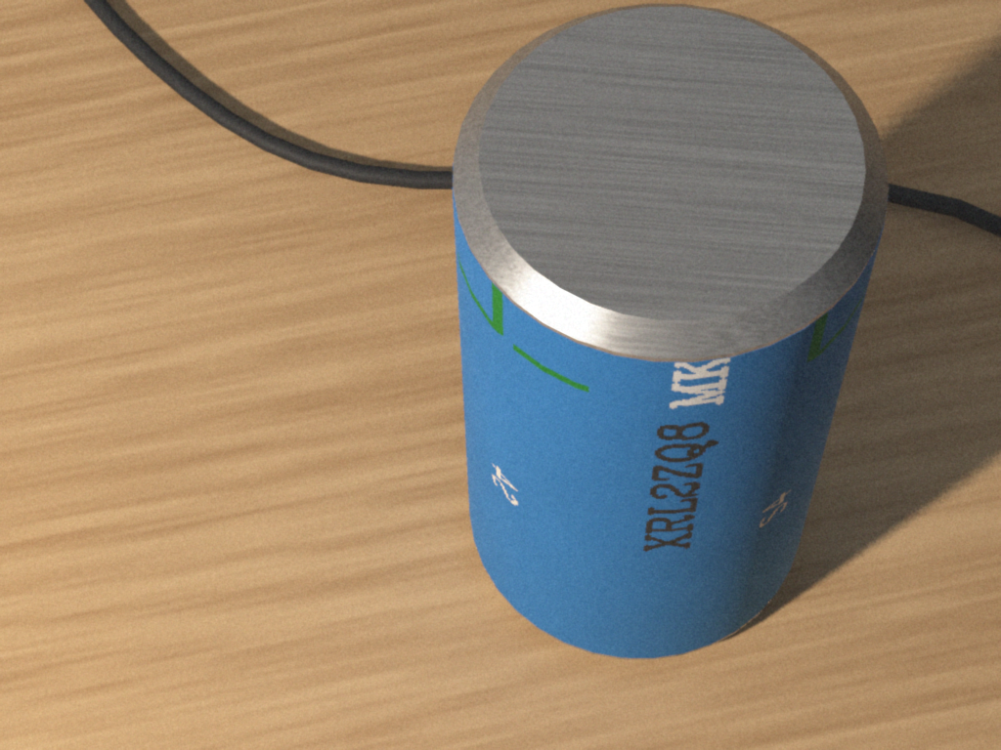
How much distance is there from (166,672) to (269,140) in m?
0.125

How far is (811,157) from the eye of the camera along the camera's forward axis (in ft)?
1.020

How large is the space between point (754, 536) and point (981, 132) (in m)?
0.146

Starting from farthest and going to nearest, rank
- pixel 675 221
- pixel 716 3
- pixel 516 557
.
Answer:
1. pixel 716 3
2. pixel 516 557
3. pixel 675 221

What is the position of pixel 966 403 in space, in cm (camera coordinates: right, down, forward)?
(9.6, 0.6, 42.9)

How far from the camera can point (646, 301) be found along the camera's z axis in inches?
11.75

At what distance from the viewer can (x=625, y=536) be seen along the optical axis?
1.150 feet

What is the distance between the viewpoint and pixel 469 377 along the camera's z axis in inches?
13.72

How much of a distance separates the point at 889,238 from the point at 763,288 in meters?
0.158

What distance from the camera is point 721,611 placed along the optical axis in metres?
0.385

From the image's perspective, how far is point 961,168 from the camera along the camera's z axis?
0.459 meters

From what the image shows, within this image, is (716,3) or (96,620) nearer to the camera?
(96,620)

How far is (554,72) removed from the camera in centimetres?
31.9

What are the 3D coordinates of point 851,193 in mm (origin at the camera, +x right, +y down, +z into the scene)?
(52, -27, 308)

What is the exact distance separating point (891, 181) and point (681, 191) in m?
0.161

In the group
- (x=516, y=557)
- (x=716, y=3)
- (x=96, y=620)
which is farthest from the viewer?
(x=716, y=3)

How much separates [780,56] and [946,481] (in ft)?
0.429

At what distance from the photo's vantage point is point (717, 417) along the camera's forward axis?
31.5cm

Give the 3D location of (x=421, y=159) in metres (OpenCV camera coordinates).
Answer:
(-0.018, -0.048, 0.461)

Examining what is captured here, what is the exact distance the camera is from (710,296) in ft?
0.980

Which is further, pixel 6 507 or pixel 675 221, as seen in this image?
pixel 6 507
